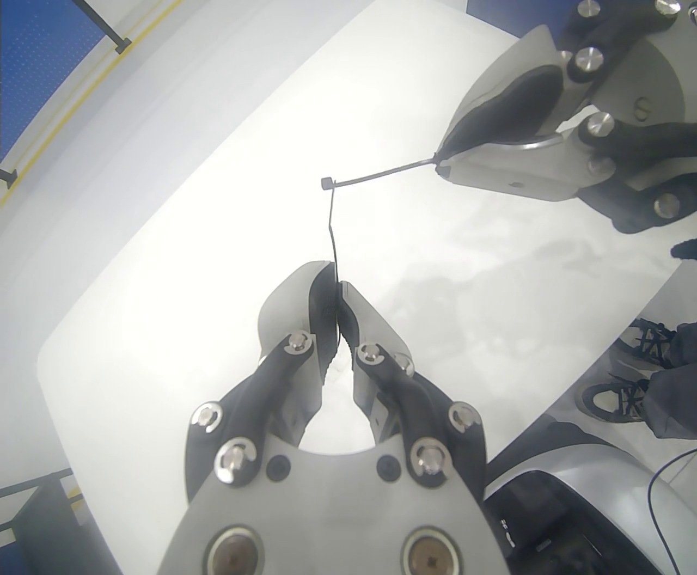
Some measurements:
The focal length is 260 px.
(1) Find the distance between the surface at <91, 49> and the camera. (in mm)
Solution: ~1691 millimetres.
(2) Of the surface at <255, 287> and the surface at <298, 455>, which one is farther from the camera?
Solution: The surface at <255, 287>.
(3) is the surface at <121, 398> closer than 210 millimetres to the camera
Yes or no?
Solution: No.
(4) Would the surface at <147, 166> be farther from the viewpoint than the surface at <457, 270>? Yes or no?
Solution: Yes.
